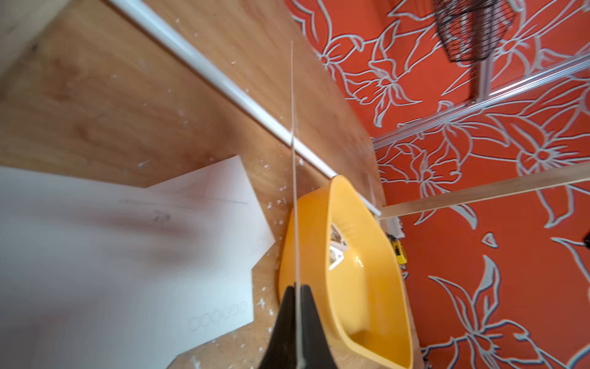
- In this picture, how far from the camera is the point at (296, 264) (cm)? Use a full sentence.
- From the viewpoint of this photo, the point at (296, 264) is 17.8 centimeters away.
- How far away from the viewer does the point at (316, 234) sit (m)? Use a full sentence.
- The point at (316, 234) is at a depth of 0.190 meters.
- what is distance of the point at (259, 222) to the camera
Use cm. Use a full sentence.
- The point at (259, 222) is at a depth of 20.7 centimeters.
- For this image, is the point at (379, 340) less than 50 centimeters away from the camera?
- Yes.
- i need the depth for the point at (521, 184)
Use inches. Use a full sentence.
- The z-distance from the camera to the point at (521, 184) is 15.2 inches.
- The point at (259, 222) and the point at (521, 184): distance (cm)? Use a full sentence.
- The point at (259, 222) and the point at (521, 184) sit about 49.2 centimeters from each other.
